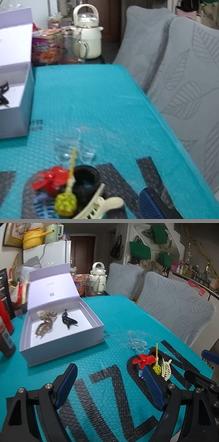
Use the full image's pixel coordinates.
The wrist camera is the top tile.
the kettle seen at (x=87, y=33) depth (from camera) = 61 centimeters
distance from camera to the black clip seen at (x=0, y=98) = 38 centimeters
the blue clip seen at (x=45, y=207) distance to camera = 20 centimeters
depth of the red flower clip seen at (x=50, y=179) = 21 centimeters
